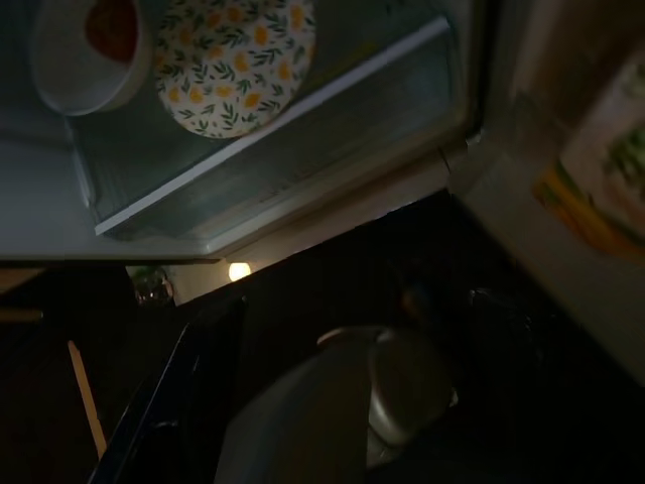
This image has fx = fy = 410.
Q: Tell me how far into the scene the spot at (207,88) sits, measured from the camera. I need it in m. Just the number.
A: 0.449
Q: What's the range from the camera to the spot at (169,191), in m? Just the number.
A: 0.463
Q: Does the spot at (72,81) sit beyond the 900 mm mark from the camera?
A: no
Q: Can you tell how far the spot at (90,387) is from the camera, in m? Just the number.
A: 0.927
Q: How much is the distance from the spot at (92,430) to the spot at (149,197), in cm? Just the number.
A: 73.9
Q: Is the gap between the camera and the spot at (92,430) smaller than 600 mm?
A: no
